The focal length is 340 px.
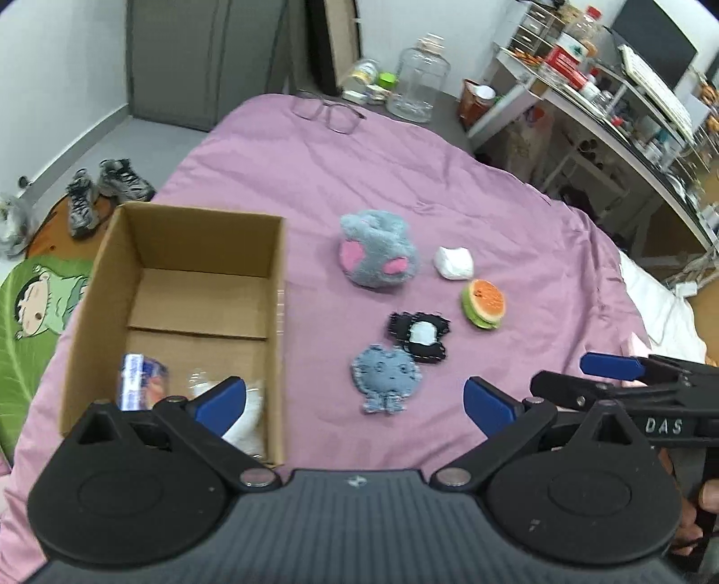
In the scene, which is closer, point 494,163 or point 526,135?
point 526,135

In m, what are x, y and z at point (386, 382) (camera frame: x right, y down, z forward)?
(0.028, 0.076, 0.303)

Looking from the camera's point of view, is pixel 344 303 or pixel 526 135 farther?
pixel 526 135

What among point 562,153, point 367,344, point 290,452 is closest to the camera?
point 290,452

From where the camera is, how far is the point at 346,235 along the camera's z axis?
0.36 m

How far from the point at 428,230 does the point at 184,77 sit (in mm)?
1249

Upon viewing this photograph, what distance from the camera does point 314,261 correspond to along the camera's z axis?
0.37m

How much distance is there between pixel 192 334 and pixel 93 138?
4.474 ft

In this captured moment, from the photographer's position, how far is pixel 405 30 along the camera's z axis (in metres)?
0.79

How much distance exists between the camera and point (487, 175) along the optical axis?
0.58 m

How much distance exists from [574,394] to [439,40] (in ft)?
2.53

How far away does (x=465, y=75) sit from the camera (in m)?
0.87

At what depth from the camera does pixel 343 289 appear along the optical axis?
36.3cm

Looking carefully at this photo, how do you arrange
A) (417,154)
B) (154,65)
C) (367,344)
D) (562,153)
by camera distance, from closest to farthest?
(367,344) → (417,154) → (562,153) → (154,65)

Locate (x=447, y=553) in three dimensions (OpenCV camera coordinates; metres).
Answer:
(0.014, 0.040, 0.040)

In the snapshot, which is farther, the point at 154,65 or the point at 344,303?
the point at 154,65

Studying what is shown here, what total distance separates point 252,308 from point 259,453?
13.9 centimetres

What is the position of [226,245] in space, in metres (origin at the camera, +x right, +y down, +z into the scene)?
(-0.120, -0.050, 0.290)

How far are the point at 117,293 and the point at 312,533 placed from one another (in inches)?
11.11

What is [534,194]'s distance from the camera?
1.952ft

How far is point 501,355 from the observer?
0.36 meters

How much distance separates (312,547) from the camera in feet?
0.14
